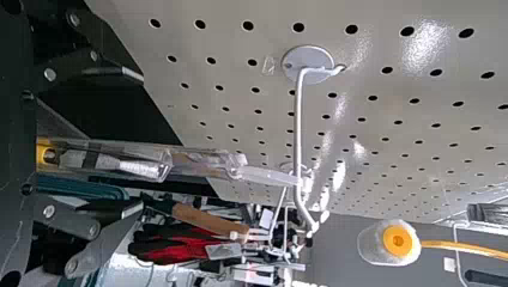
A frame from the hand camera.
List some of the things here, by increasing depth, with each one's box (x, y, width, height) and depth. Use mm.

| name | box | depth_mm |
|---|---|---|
| white metal pegboard hook | [282, 45, 64, 187] | 166 |
| white pegboard | [87, 0, 421, 222] | 216 |
| white paint roller | [357, 219, 65, 48] | 242 |

